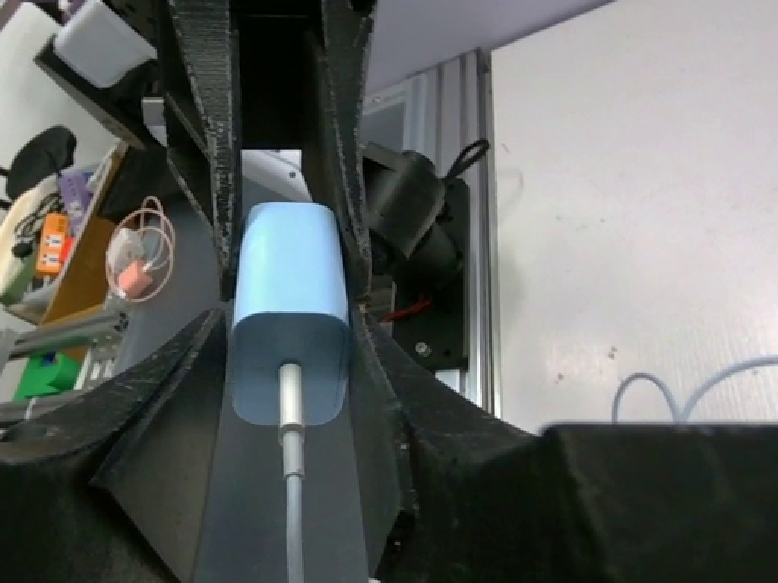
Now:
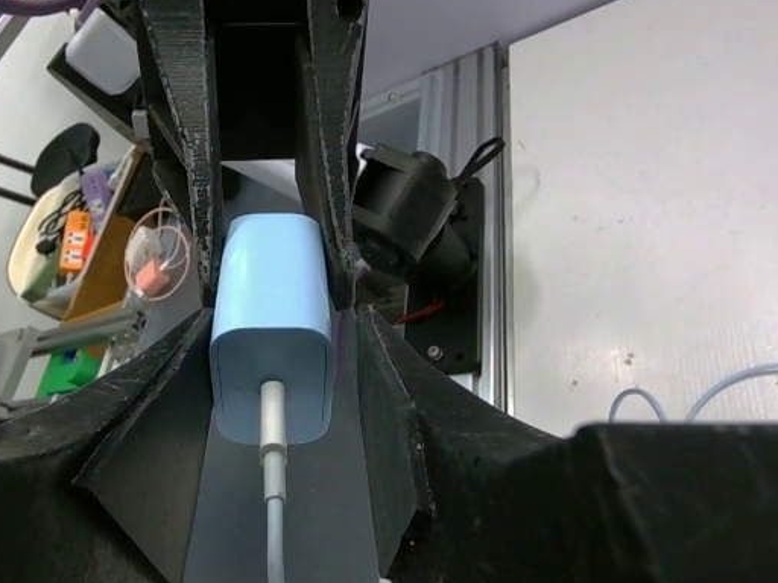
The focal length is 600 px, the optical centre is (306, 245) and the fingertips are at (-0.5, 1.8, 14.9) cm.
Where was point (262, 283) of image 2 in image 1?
[281, 268]
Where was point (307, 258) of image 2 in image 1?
[325, 245]
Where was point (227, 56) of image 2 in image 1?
[247, 47]
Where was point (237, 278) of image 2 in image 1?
[257, 264]
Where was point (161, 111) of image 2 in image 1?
[180, 100]
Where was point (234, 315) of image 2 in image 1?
[254, 299]
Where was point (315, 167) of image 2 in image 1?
[330, 158]
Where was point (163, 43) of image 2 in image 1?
[189, 32]
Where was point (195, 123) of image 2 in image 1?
[219, 112]
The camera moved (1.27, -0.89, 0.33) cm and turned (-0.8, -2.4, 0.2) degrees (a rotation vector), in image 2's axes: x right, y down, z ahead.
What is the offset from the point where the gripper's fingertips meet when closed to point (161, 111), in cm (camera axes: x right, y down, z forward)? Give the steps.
In image 1: (180, 100)
Lens distortion: small
Without the rotation = (180, 100) rotated by (0.8, 2.4, -0.2) degrees = (205, 93)
Shift in x = 205 − 161 = 44 px
Pixels from centre = 205 − 306 = -101 px
Depth = (focal length × move right − pixels from centre × move ahead) / shift = (600 × 1.27 − (-101) × 0.33) / 44 = (762 − (-33.33)) / 44 = 795.33 / 44 = 18.1 cm
Right of the camera = (x − centre x) × depth / focal length = (161 − 306) × 18.1 / 600 = -4.4 cm
Down from the camera = (y − centre y) × depth / focal length = (111 − 245) × 18.1 / 600 = -4.0 cm
From the fingertips = (right, down, depth) − fingertips = (-4.4, -4.0, 18.1) − (-0.5, 1.8, 14.9) = (-3.9, -5.8, 3.2) cm
Between the fingers? no
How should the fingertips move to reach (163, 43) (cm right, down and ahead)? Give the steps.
In image 1: (189, 32)
Lens distortion: small
Without the rotation = (189, 32) rotated by (0.8, 2.4, -0.2) degrees = (214, 24)
Shift in x = 214 − 163 = 51 px
Pixels from centre = 214 − 306 = -92 px
Depth = (focal length × move right − pixels from centre × move ahead) / shift = (600 × 1.27 − (-92) × 0.33) / 51 = (762 − (-30.36)) / 51 = 792.36 / 51 = 15.5 cm
Right of the camera = (x − centre x) × depth / focal length = (163 − 306) × 15.5 / 600 = -3.7 cm
Down from the camera = (y − centre y) × depth / focal length = (43 − 245) × 15.5 / 600 = -5.2 cm
From the fingertips = (right, down, depth) − fingertips = (-3.7, -5.2, 15.5) − (-0.5, 1.8, 14.9) = (-3.2, -7.0, 0.6) cm
Between the fingers? no
